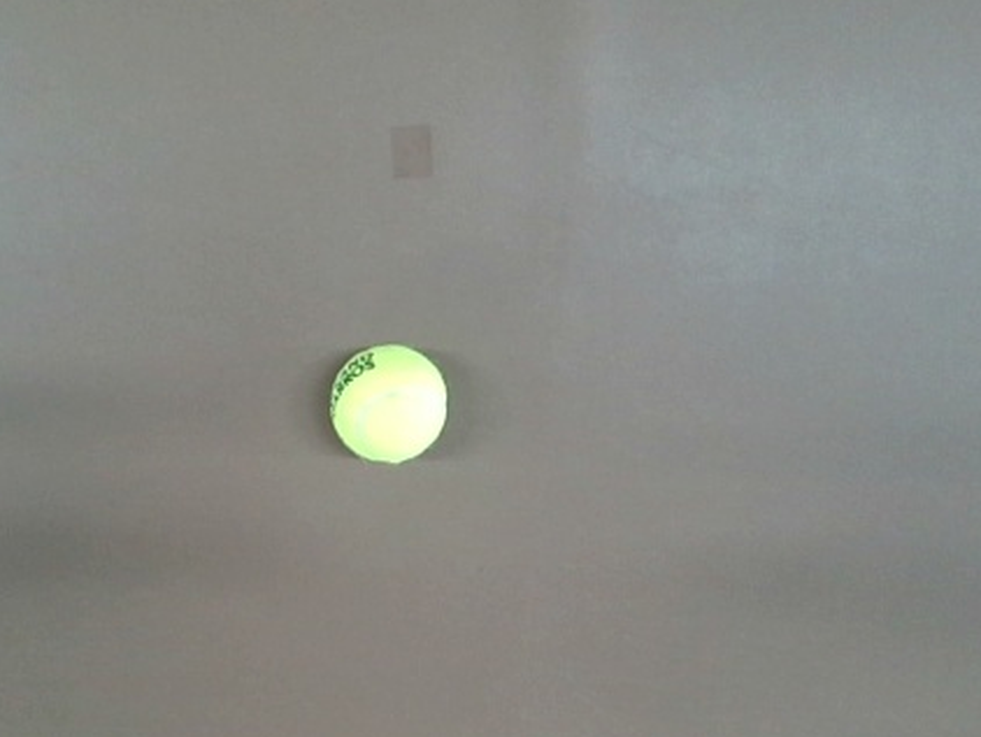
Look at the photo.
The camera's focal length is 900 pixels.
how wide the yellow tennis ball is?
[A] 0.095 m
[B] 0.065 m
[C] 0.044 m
B
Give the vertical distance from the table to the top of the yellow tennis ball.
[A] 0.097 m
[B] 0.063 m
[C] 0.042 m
B
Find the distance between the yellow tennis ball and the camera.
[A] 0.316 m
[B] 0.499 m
B
